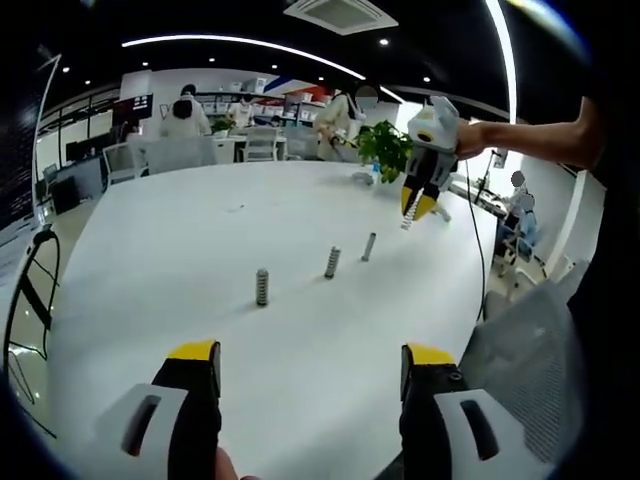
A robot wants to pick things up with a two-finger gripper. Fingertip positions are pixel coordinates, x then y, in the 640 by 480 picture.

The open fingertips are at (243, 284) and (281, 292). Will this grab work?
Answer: Yes

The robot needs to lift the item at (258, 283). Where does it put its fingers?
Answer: [[240, 285], [284, 292]]

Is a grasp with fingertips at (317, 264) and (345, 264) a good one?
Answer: Yes

